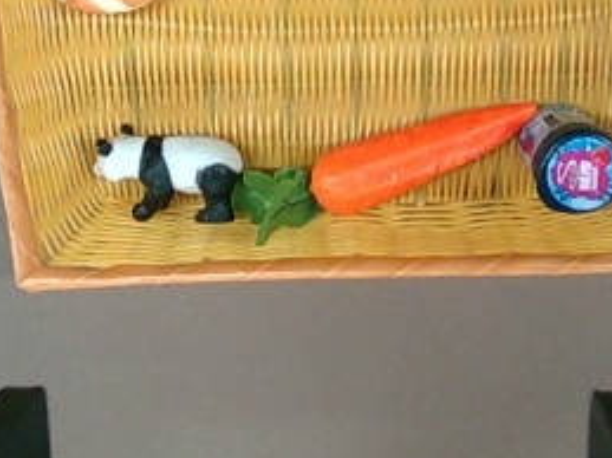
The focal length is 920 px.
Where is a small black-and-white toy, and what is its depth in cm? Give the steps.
Location: (204, 166)
Edge pixels: (94, 167), (232, 186)
Span in pixels = √((232 - 94)² + (186 - 167)²) = 139 px
Real span ≈ 8.6 cm
Depth = focal length × real span / span in pixels = 920 × 8.6 / 139 = 56.9 cm
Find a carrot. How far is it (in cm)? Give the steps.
Location: (372, 171)
Edge pixels: (315, 193), (537, 104)
Span in pixels = √((537 - 315)² + (193 - 104)²) = 239 px
Real span ≈ 14.5 cm
Depth = focal length × real span / span in pixels = 920 × 14.5 / 239 = 55.8 cm
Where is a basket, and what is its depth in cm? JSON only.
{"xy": [346, 5], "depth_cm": 57.1}
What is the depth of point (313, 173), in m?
0.558
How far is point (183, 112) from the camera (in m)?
0.579
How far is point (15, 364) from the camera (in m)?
0.606
